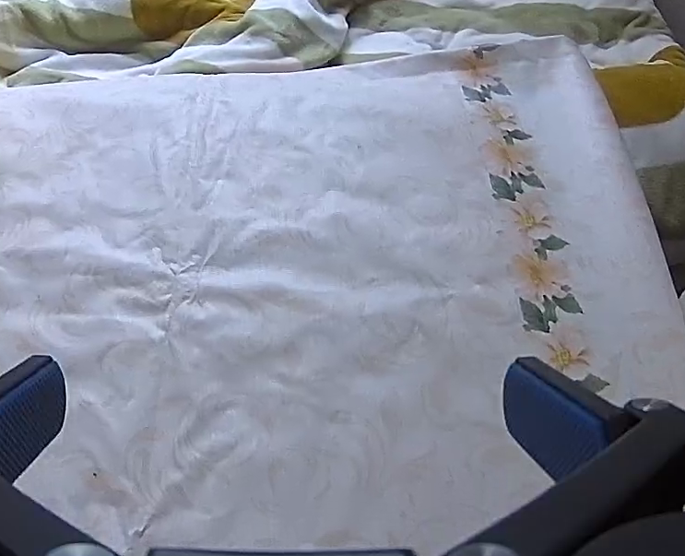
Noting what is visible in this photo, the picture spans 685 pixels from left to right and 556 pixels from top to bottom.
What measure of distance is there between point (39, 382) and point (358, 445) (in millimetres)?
227

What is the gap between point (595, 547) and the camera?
0.061 m

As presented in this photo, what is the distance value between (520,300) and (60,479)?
0.851ft

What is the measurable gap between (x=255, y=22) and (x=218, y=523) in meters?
0.589

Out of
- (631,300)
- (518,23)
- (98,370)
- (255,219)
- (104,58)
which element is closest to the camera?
(98,370)

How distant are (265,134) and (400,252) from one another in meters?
0.131

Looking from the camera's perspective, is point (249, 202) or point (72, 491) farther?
point (249, 202)

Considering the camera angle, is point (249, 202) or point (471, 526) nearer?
point (471, 526)

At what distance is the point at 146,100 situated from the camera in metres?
0.471

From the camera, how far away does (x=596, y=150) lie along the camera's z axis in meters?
0.440

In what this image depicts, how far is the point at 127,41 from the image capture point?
0.808 metres

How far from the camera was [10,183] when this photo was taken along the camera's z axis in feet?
1.364

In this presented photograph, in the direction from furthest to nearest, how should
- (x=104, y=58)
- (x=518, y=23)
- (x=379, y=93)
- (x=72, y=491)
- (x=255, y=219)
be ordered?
1. (x=518, y=23)
2. (x=104, y=58)
3. (x=379, y=93)
4. (x=255, y=219)
5. (x=72, y=491)

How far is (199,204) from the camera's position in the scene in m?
0.412

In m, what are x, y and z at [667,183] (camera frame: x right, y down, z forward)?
(0.313, -0.083, 0.602)

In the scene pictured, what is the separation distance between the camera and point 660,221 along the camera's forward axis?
0.606m

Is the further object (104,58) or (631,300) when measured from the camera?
(104,58)

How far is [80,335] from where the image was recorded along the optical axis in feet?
1.153

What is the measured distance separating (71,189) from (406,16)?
2.023 ft

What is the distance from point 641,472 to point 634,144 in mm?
615

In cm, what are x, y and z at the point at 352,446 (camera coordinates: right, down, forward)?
(0.6, 8.1, 32.4)

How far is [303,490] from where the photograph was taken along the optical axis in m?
0.309

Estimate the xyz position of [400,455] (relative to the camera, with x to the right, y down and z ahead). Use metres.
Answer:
(0.029, 0.085, 0.322)
